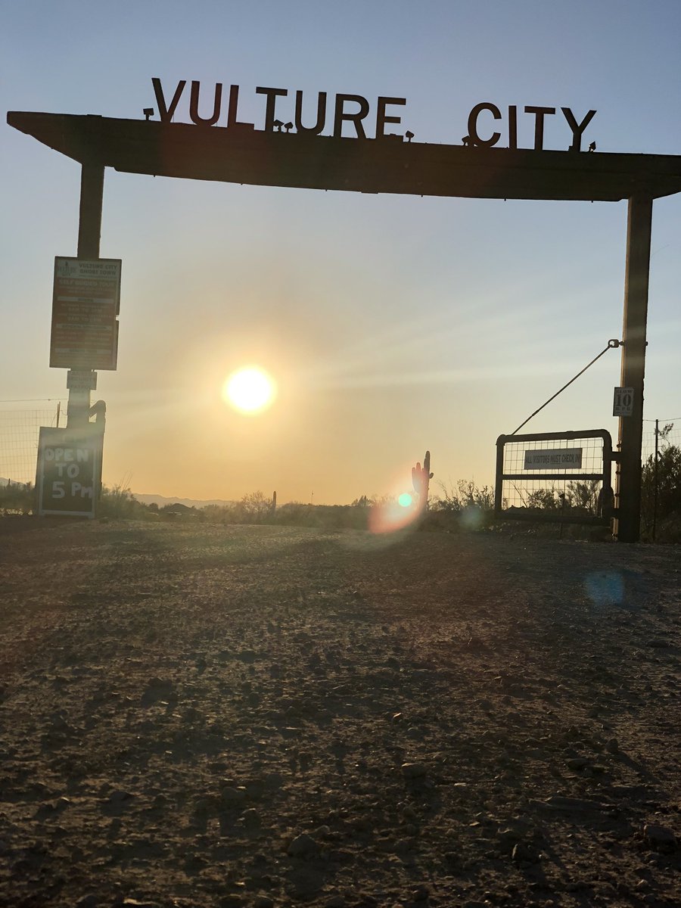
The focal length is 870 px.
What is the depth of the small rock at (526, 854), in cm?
244.7
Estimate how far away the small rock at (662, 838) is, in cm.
256.2
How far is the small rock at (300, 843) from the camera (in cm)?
243.6
